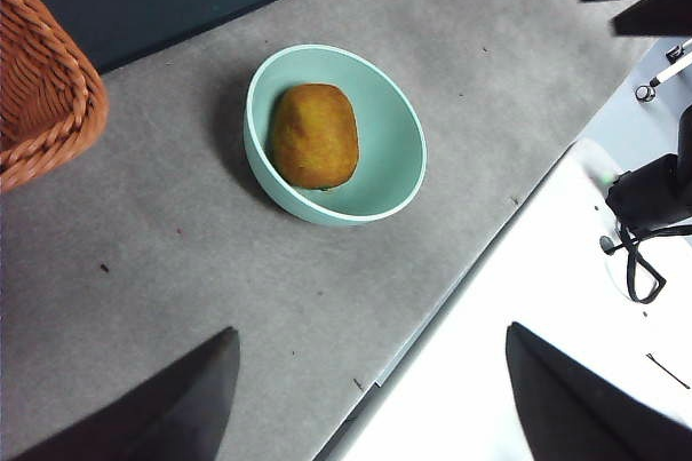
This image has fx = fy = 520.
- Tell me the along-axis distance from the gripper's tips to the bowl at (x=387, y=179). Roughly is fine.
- About 234 mm
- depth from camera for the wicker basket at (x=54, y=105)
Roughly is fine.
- About 244 mm
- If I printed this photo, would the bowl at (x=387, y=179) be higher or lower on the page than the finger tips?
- Higher
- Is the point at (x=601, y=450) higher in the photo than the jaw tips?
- No
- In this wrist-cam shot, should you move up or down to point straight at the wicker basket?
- Up
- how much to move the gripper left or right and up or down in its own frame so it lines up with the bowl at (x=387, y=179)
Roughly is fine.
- Right by 7 mm / down by 30 mm
